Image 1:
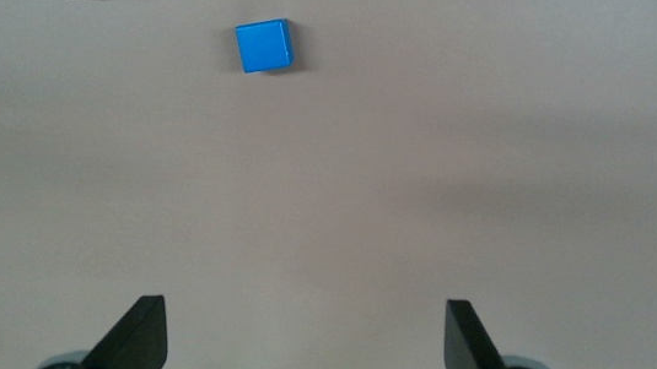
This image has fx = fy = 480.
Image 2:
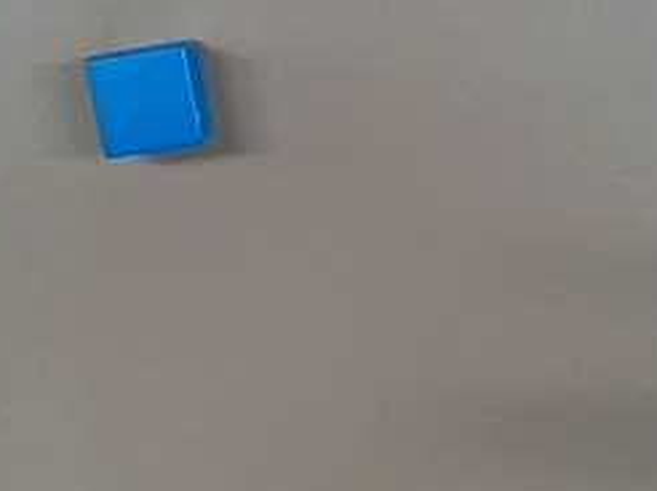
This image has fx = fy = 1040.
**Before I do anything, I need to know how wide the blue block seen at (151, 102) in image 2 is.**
5.6 centimeters

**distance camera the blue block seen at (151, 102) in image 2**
49.4 centimeters

